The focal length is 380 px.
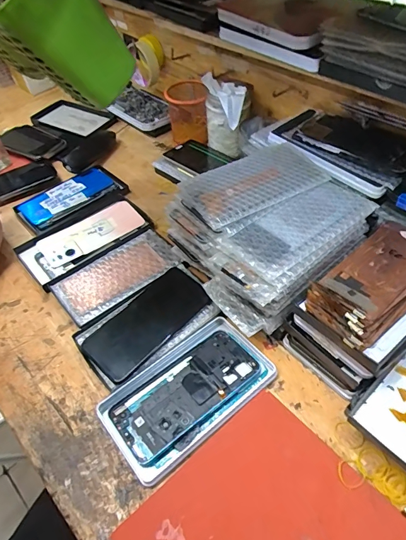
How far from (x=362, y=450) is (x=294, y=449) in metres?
0.067

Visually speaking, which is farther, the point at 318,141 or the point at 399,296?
the point at 318,141

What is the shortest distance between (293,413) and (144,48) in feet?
2.347

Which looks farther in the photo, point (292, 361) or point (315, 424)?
point (292, 361)

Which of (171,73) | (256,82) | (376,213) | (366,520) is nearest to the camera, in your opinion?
(366,520)

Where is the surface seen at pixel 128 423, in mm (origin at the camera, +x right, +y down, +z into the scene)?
(-79, 164, 408)

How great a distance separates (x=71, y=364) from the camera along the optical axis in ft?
1.500

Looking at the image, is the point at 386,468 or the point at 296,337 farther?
the point at 296,337

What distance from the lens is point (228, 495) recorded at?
14.14 inches

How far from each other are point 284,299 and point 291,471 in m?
0.169

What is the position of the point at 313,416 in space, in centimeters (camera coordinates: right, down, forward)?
(11.7, 15.6, 40.9)

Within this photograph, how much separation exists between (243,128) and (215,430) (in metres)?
0.481

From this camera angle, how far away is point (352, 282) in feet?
1.339

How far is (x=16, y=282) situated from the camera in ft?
1.798

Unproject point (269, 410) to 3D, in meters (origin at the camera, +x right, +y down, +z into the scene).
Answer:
(0.071, 0.150, 0.408)

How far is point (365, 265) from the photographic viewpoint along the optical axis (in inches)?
16.45

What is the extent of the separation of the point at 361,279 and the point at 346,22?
0.293 meters

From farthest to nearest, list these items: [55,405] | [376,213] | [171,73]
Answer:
[171,73], [376,213], [55,405]

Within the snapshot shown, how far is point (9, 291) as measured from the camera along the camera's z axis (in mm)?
539

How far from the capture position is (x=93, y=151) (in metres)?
0.738

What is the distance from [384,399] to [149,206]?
0.456m

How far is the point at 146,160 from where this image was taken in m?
0.741

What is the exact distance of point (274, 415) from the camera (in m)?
0.404
